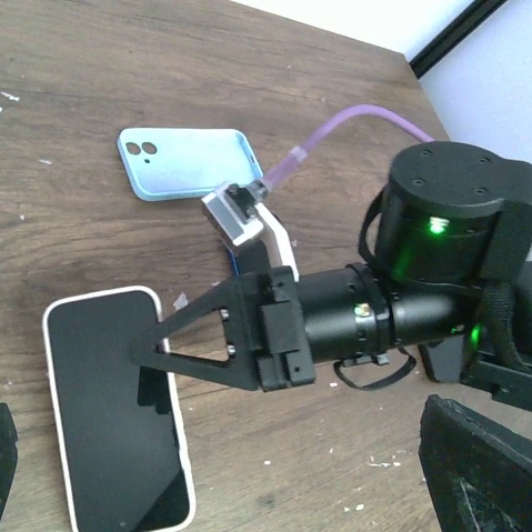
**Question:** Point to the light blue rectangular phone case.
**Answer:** (188, 163)

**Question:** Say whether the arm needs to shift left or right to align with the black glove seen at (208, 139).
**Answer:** I can't see the black glove here.

